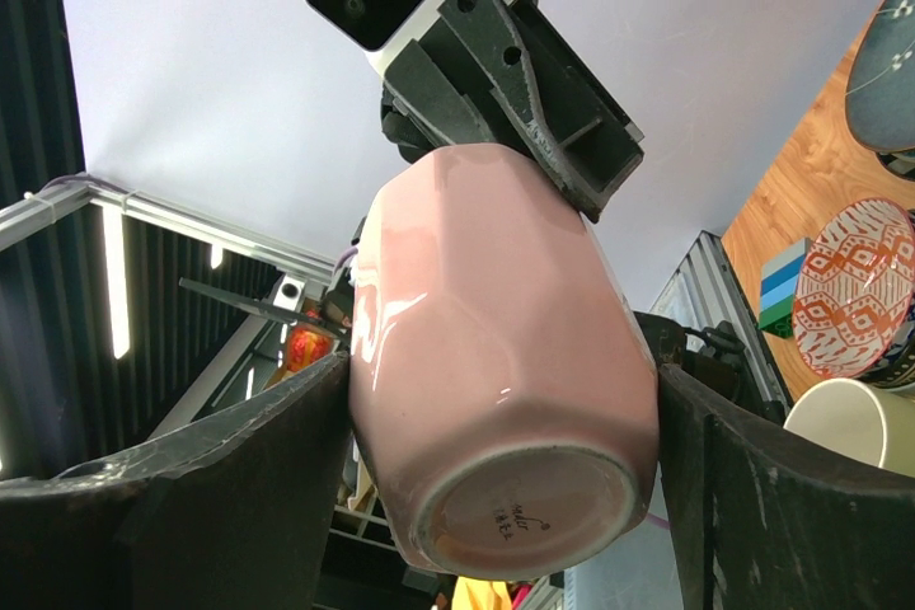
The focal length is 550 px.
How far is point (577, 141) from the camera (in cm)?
21.2
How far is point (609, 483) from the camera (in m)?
0.116
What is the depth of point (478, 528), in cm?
11.7
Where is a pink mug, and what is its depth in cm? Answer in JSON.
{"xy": [502, 399], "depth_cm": 10.1}
